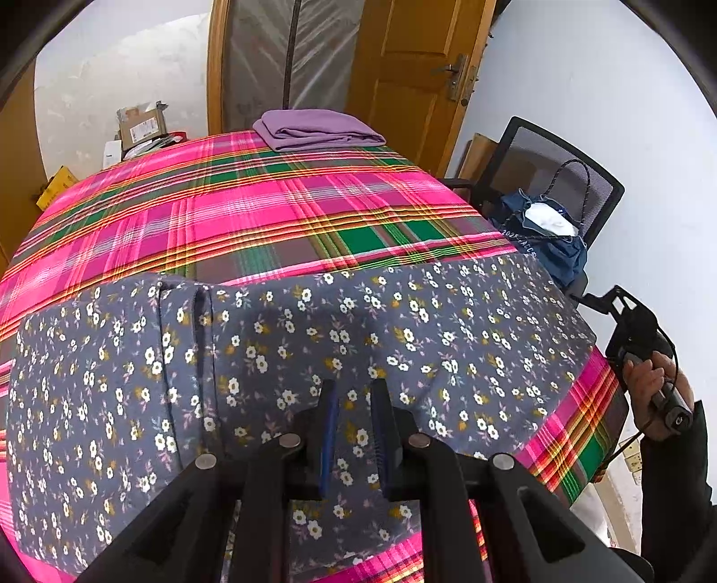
### Under 12 inches from the camera, the surface at (x=343, y=367)?
yes

### Under 6 inches from the camera, the surface at (x=325, y=427)?
yes

### Under 1.4 inches from the camera, the surface at (x=418, y=473)?
no

### Under 8.7 inches from the camera, the surface at (x=222, y=186)?
no

